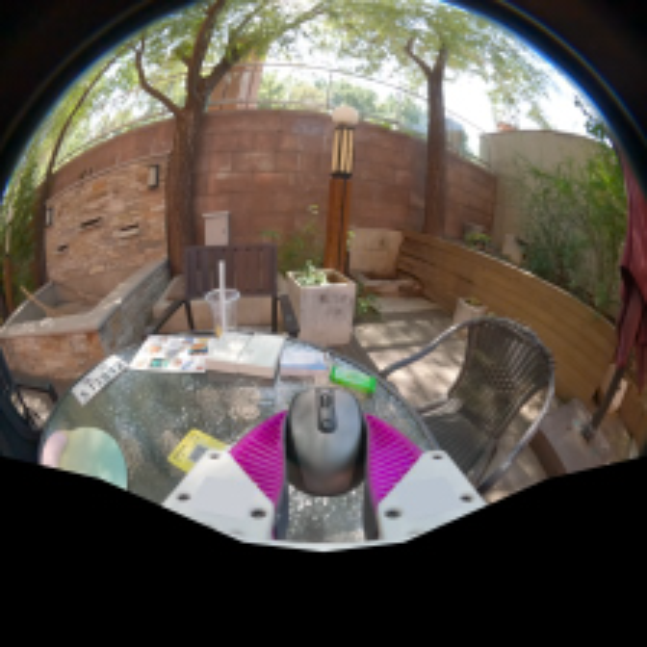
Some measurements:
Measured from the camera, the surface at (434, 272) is 300cm away.
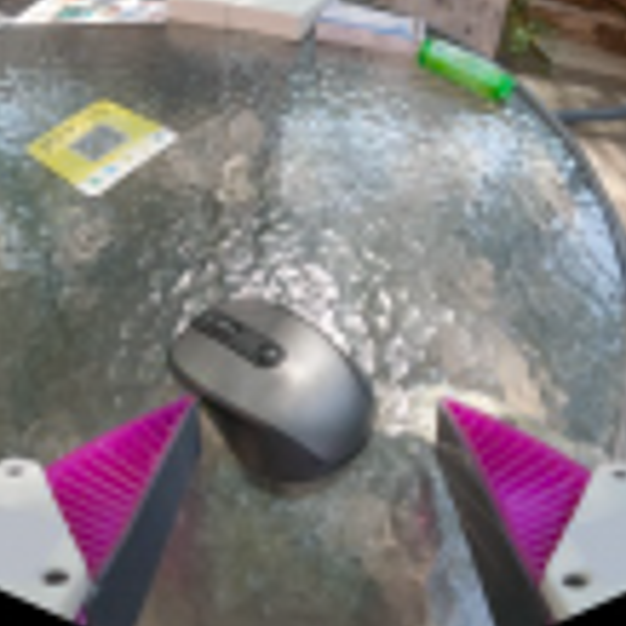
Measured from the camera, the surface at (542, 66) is 209cm away.
